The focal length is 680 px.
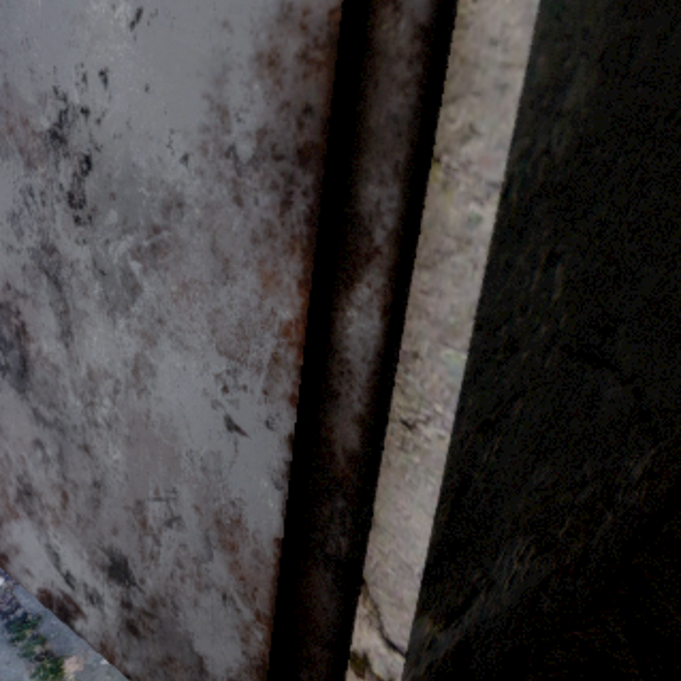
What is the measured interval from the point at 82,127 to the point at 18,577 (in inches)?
40.9

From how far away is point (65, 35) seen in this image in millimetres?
1008

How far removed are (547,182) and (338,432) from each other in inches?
17.0

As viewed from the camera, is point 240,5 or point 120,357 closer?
point 240,5

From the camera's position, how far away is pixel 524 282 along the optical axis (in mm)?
807

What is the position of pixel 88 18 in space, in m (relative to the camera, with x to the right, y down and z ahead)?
(-0.34, -0.45, 0.97)

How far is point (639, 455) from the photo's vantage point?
147cm

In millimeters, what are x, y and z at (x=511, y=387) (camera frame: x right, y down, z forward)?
(231, 60, 895)

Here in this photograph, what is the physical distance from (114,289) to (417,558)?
23.9 inches

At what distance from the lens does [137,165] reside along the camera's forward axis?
0.99m

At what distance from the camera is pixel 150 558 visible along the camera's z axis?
1.27m

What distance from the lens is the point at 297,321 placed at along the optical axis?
0.89 meters

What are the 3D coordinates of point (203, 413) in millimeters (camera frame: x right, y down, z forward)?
(-192, 100, 1063)

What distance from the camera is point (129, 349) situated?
1.13m

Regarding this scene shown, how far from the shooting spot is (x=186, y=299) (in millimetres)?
1012

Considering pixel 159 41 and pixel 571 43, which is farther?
pixel 159 41

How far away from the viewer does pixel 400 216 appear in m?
0.77

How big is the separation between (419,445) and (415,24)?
0.50 meters

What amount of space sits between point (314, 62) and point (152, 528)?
0.84 meters

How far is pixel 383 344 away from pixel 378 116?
0.27m

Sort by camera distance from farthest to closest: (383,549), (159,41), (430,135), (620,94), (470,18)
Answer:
1. (383,549)
2. (159,41)
3. (620,94)
4. (430,135)
5. (470,18)

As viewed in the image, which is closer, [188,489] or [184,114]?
[184,114]

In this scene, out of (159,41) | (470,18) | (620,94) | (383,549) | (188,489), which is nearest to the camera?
(470,18)
